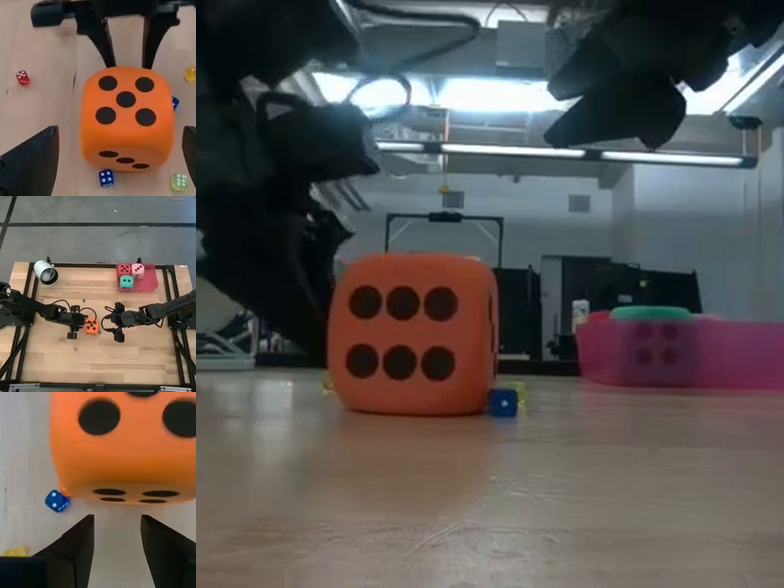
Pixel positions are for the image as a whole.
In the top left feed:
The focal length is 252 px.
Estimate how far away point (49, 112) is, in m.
0.303
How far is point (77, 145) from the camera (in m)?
0.277
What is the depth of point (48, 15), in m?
0.223
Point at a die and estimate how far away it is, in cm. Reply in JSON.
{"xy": [126, 118], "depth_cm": 19.6}
